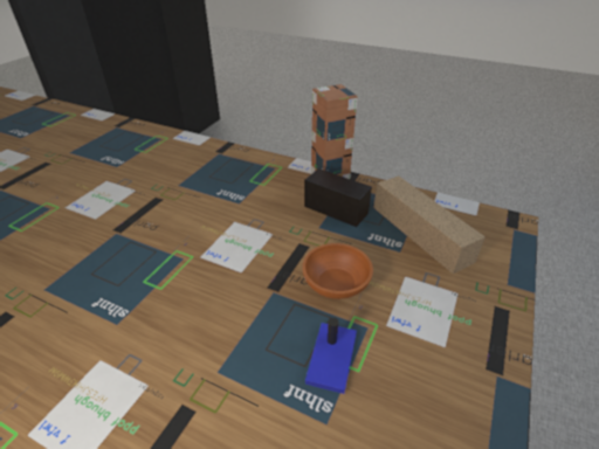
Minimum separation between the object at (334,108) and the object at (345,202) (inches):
0.9 inches
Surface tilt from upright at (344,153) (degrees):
0 deg
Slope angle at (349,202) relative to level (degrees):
89 deg
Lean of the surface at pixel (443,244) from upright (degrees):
0 deg
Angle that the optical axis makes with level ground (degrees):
39 deg
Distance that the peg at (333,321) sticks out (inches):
1.5 inches
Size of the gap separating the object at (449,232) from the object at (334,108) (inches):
3.5 inches
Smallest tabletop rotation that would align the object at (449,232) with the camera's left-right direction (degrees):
60 deg
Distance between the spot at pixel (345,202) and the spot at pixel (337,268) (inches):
4.8 inches
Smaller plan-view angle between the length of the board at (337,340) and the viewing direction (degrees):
15 deg
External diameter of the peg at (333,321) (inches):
0.5 inches
